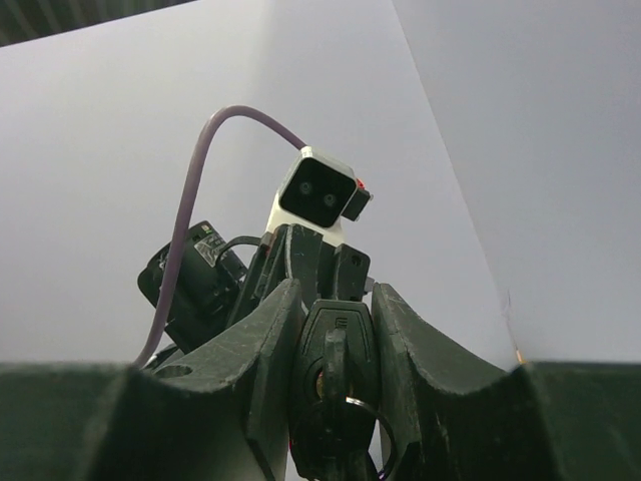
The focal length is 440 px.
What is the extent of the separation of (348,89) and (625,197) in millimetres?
518

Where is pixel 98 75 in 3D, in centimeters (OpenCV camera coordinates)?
(-35.0, -26.1, 70.4)

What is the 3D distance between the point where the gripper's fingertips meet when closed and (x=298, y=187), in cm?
14.5

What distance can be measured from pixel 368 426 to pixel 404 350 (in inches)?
1.23

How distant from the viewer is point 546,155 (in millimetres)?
699

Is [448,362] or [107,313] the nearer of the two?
[448,362]

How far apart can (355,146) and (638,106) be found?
0.470 metres

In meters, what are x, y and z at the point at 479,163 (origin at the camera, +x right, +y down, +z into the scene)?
(0.319, -0.153, 0.853)

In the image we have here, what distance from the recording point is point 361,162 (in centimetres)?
86.2

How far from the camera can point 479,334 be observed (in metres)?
0.971

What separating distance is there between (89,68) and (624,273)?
35.55 inches

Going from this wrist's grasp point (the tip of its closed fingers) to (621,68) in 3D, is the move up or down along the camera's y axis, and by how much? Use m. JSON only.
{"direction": "up", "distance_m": 0.242}

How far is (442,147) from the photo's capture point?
93.1cm

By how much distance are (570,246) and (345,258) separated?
0.626 meters

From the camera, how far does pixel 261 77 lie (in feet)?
2.602

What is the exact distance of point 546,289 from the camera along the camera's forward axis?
2.700ft

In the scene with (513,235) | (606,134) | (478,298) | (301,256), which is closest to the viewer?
(301,256)

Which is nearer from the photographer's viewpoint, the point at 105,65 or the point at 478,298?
the point at 105,65

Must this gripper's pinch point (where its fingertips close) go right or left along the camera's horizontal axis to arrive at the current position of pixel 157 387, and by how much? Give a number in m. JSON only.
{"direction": "left", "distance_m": 0.020}

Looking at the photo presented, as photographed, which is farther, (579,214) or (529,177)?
(529,177)

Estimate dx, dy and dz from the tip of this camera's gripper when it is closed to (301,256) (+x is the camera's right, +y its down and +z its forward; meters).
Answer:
(-0.015, -0.009, 0.100)

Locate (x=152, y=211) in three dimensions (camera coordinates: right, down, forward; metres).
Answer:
(-0.273, -0.047, 0.727)

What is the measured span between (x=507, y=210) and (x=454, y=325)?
0.279 m

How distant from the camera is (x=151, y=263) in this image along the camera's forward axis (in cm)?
31.7

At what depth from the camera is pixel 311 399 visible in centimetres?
10.9

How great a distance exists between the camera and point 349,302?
0.405 ft

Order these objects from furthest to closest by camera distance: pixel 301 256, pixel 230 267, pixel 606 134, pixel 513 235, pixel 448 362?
1. pixel 513 235
2. pixel 606 134
3. pixel 230 267
4. pixel 301 256
5. pixel 448 362
